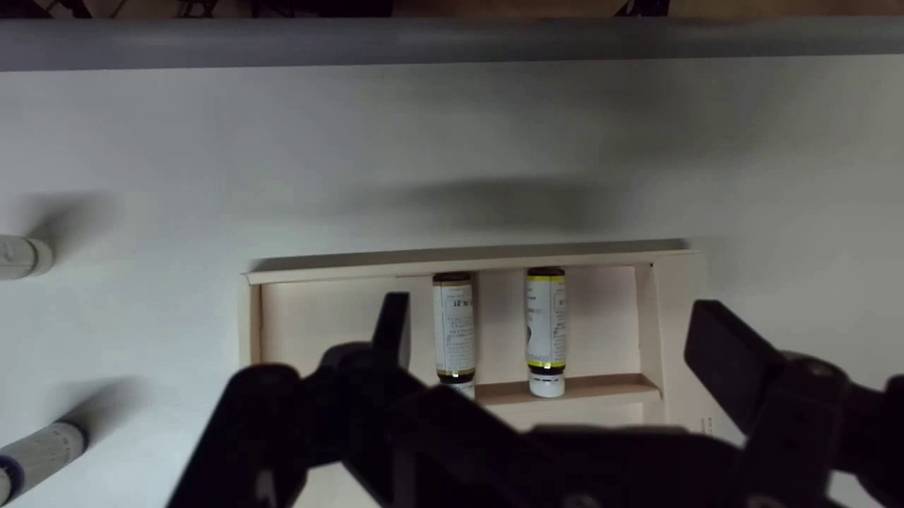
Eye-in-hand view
The yellow-banded bottle near [546, 317] width? (Unit: inches) 1.0 inches
What distance is there between the yellow-banded bottle near [546, 317] and the brown-banded bottle near [453, 324]? (Unit: inches) 2.3 inches
Give the true size of the yellow-banded bottle near [546, 317] along its longest axis. (Unit: inches) 3.2 inches
